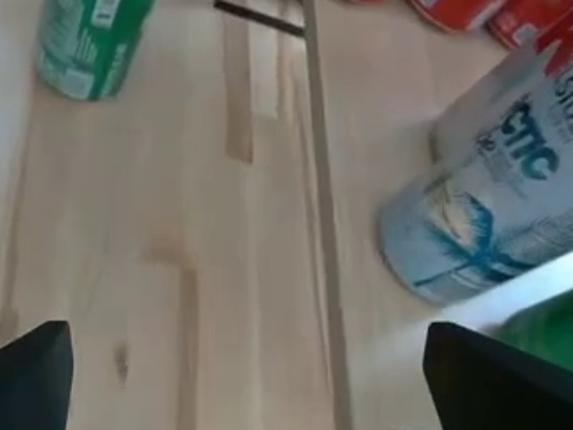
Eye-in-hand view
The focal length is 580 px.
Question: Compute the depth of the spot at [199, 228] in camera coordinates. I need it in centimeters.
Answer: 39.9 cm

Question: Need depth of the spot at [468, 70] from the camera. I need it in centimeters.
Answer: 37.2 cm

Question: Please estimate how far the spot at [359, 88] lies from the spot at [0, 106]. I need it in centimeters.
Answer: 23.0 cm

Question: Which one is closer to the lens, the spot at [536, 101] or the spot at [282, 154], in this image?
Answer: the spot at [536, 101]

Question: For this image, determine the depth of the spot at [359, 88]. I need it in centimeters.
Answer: 31.5 cm

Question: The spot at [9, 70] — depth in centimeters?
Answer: 38.2 cm

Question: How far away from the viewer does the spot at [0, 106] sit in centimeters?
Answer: 36.6 cm

